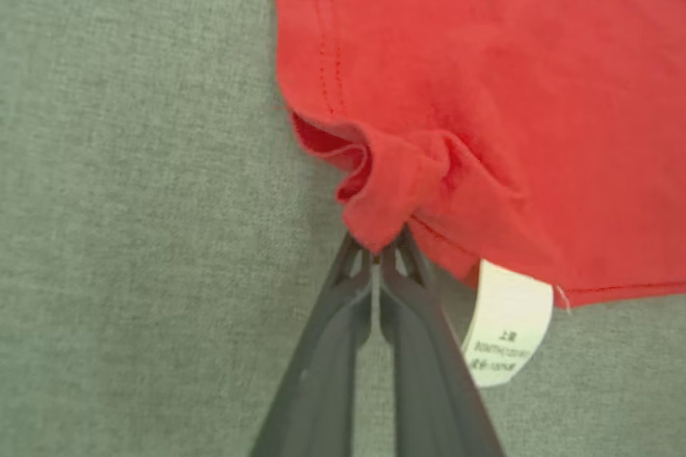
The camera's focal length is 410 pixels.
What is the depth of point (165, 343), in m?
0.094
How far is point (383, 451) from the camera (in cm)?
10.5
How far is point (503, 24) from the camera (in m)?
0.132
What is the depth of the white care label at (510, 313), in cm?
10.3
